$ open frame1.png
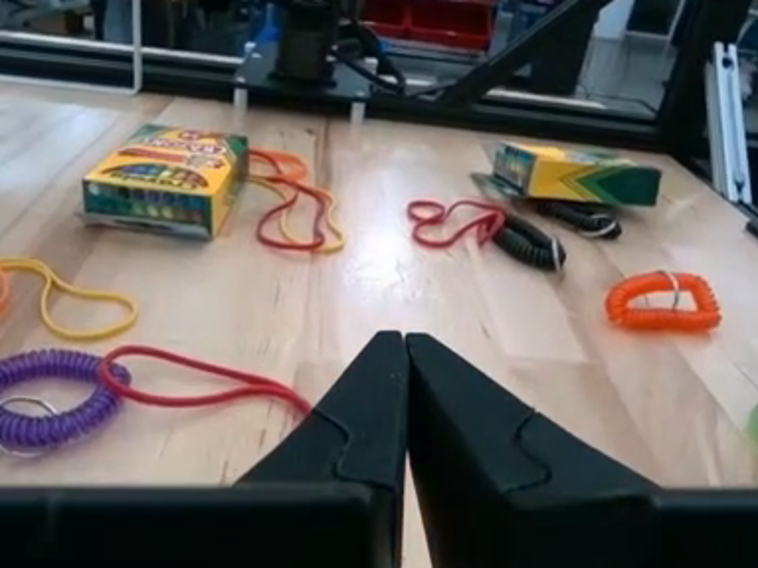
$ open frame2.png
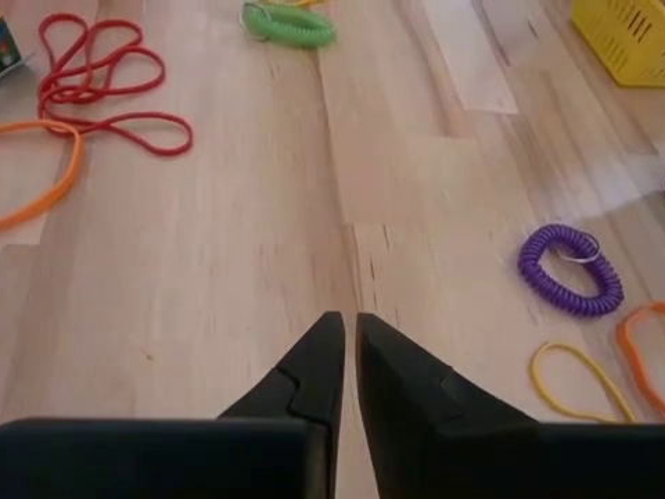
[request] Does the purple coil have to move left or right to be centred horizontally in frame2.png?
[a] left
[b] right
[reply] [a] left
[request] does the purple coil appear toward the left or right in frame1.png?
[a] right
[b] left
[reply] [b] left
